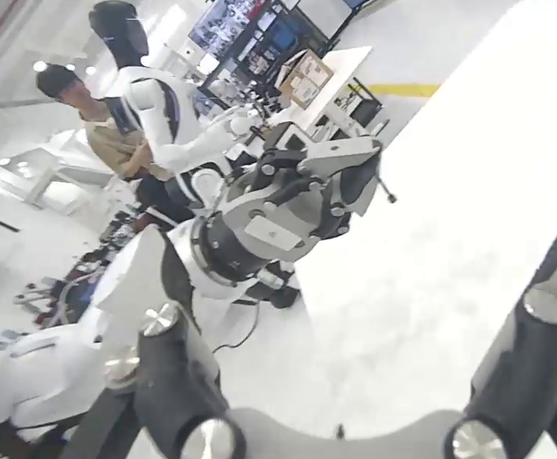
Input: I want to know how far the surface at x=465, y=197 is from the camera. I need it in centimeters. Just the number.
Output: 34.5
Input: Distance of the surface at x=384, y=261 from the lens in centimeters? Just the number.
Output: 42.0
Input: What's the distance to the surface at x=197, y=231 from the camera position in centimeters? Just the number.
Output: 29.5
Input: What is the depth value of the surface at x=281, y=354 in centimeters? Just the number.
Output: 183.6
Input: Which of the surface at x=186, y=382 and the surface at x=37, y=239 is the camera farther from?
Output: surface at x=37, y=239
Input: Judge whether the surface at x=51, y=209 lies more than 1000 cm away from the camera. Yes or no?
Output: no
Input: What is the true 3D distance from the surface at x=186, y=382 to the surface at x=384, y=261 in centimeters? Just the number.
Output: 37.3
